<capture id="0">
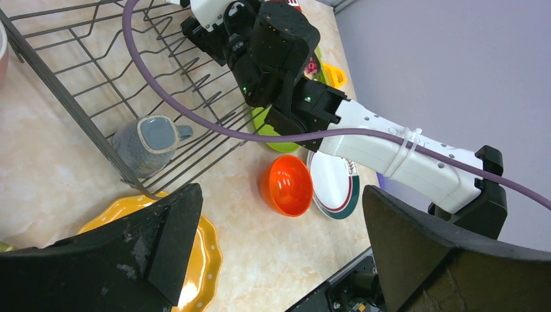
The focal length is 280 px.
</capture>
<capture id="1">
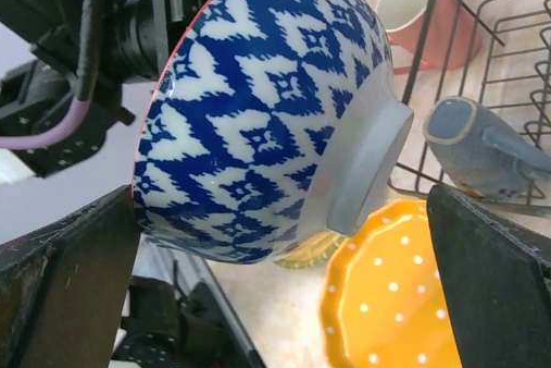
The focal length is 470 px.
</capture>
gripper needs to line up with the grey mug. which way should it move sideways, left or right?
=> Right.
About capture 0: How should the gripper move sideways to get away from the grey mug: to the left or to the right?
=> Right.
